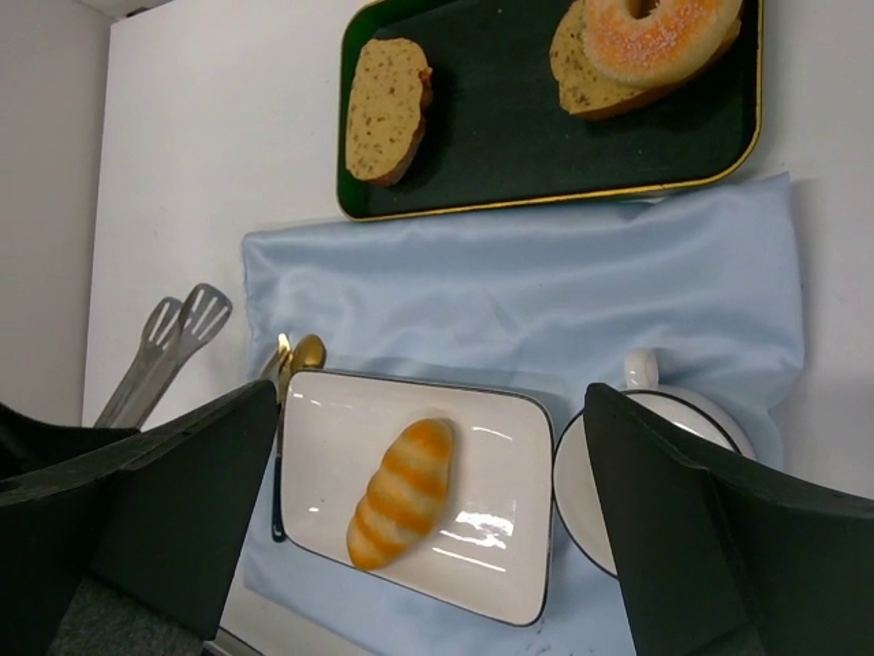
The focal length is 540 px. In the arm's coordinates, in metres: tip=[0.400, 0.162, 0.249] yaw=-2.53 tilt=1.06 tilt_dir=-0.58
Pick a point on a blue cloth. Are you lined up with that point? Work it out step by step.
Blue cloth: at (533, 301)
Going straight down, the gripper lands at: (640, 375)
Error right in the picture ≈ -0.068 m
Error up in the picture ≈ 0.050 m
Picture right, in the arm's axes = (cos(yaw), sin(yaw)) = (cos(-2.53), sin(-2.53)) = (-0.819, -0.574)
Picture up, in the arm's axes = (-sin(yaw), cos(yaw)) = (0.574, -0.819)
Move = error right * picture right + error up * picture up = -0.068 * (-0.819, -0.574) + 0.050 * (0.574, -0.819) = (0.084, -0.002) m
Goal = tip + move = (0.400, 0.162) + (0.084, -0.002) = (0.484, 0.160) m
Length of the move = sqrt(0.084^2 + (-0.002)^2) = 0.084 m
Lined up (within 0.02 m)? 0.084 >= 0.02, so no
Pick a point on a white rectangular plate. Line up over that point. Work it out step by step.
White rectangular plate: at (484, 563)
Going straight down, the gripper lands at: (640, 375)
Error right in the picture ≈ -0.105 m
Error up in the picture ≈ -0.131 m
Picture right, in the arm's axes = (cos(yaw), sin(yaw)) = (cos(-2.53), sin(-2.53)) = (-0.819, -0.574)
Picture up, in the arm's axes = (-sin(yaw), cos(yaw)) = (0.574, -0.819)
Move = error right * picture right + error up * picture up = -0.105 * (-0.819, -0.574) + (-0.131) * (0.574, -0.819) = (0.011, 0.168) m
Goal = tip + move = (0.400, 0.162) + (0.011, 0.168) = (0.411, 0.330) m
Length of the move = sqrt(0.011^2 + 0.168^2) = 0.168 m
Lined up to begin with (within 0.02 m)? 0.168 >= 0.02, so no
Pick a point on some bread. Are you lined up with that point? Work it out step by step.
Bread: at (389, 96)
Going straight down, the gripper lands at: (640, 375)
Error right in the picture ≈ -0.176 m
Error up in the picture ≈ 0.216 m
Picture right, in the arm's axes = (cos(yaw), sin(yaw)) = (cos(-2.53), sin(-2.53)) = (-0.819, -0.574)
Picture up, in the arm's axes = (-sin(yaw), cos(yaw)) = (0.574, -0.819)
Move = error right * picture right + error up * picture up = -0.176 * (-0.819, -0.574) + 0.216 * (0.574, -0.819) = (0.268, -0.076) m
Goal = tip + move = (0.400, 0.162) + (0.268, -0.076) = (0.668, 0.086) m
Length of the move = sqrt(0.268^2 + (-0.076)^2) = 0.279 m
Lined up (within 0.02 m)? 0.279 >= 0.02, so no
